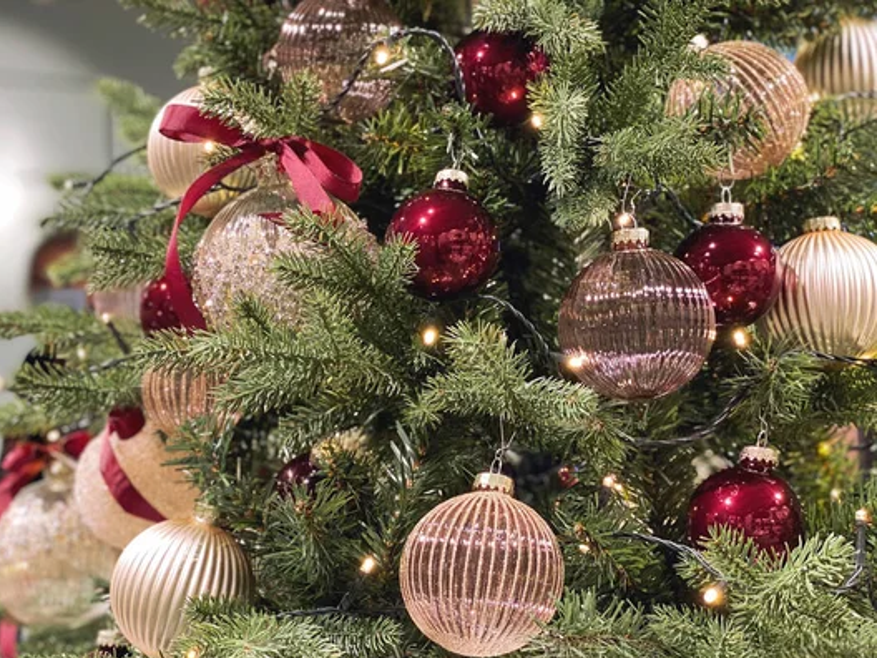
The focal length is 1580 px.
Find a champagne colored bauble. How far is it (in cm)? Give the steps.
Position in the image: (482, 572)
Edge pixels: (465, 655), (500, 476)
Apparent size = sqrt((500 - 465)^2 + (655 - 476)^2) = 182 px
Actual size: about 9.1 cm
Depth = focal length * actual size / apparent size = 1580 * 9.1 / 182 = 79.0 cm
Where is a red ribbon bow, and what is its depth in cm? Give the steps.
Position in the image: (293, 162)
Edge pixels: (168, 243), (318, 143)
Apparent size = sqrt((318 - 168)^2 + (243 - 143)^2) = 180 px
Actual size: about 10.1 cm
Depth = focal length * actual size / apparent size = 1580 * 10.1 / 180 = 88.7 cm
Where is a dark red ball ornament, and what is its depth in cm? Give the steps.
Position in the image: (447, 238)
Edge pixels: (437, 175), (460, 293)
Apparent size = sqrt((460 - 437)^2 + (293 - 175)^2) = 120 px
Actual size: about 6.4 cm
Depth = focal length * actual size / apparent size = 1580 * 6.4 / 120 = 84.3 cm
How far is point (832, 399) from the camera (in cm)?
89.1
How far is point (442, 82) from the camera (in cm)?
91.7
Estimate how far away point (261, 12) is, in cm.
100.1
